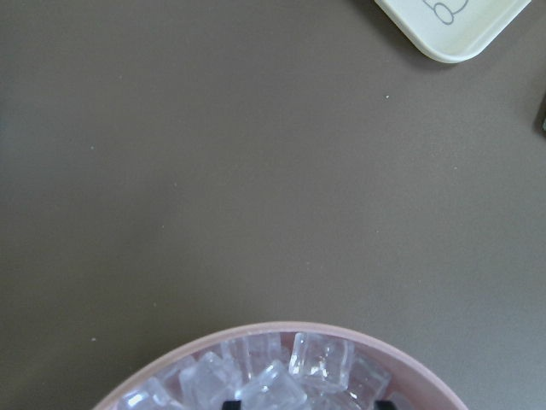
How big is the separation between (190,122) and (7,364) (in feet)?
0.582

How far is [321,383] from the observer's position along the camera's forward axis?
0.600 feet

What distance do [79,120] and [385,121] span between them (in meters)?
0.202

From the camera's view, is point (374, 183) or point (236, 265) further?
point (374, 183)

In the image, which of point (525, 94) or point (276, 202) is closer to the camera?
point (276, 202)

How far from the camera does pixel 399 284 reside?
26.8cm

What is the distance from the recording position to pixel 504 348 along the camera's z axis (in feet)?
0.907

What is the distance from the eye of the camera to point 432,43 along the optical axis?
0.287 m

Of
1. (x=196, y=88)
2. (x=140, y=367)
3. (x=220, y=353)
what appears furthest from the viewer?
(x=196, y=88)

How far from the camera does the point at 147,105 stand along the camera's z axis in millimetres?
252

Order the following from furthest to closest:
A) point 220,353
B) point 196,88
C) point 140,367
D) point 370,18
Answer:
point 370,18, point 196,88, point 140,367, point 220,353

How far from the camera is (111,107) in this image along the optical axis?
248 millimetres

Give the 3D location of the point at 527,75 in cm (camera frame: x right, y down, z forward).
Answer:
(19.5, -9.9, 30.2)

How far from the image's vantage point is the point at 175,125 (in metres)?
0.254

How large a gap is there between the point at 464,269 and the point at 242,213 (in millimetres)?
161

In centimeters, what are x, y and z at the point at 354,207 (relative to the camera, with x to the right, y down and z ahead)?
(5.5, 0.3, 26.9)

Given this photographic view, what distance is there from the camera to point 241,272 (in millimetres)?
251

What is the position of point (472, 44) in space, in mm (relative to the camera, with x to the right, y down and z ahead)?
(146, -117, 289)

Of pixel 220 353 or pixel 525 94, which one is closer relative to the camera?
pixel 220 353

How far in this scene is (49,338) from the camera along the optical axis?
0.751 ft

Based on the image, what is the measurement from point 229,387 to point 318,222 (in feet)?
0.402

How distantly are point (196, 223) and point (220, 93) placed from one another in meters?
0.087

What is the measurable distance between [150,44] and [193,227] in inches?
4.81
